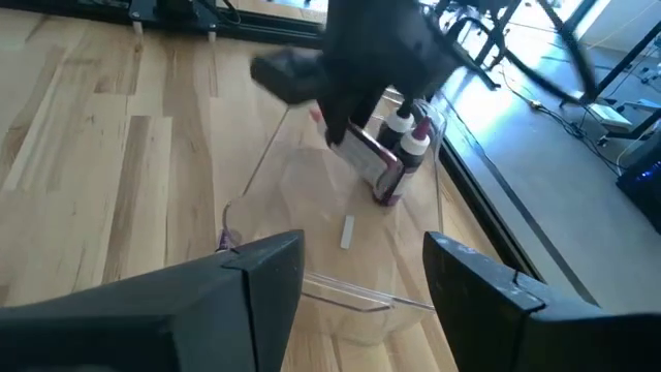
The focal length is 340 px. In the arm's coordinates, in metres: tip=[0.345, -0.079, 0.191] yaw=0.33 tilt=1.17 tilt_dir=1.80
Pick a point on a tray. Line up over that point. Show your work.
Tray: pixel (300, 212)
Where the gripper would land: below the picture
Gap right in the picture ≈ -0.006 m
Gap up in the picture ≈ 0.179 m
Picture right, in the arm's axes = (cos(yaw), sin(yaw)) = (cos(0.33), sin(0.33)) = (0.946, 0.324)
Picture up, in the arm's axes = (-sin(yaw), cos(yaw)) = (-0.324, 0.946)
Move = gap right · picture right + gap up · picture up = -0.006 · (0.946, 0.324) + 0.179 · (-0.324, 0.946) = (-0.064, 0.167) m
New position = tip + move = (0.345, -0.079) + (-0.064, 0.167) = (0.281, 0.088) m
Length of the move = √((-0.064)² + 0.167²) = 0.179 m
Already lined up (within 0.02 m)? 0.179 ≥ 0.02, so no
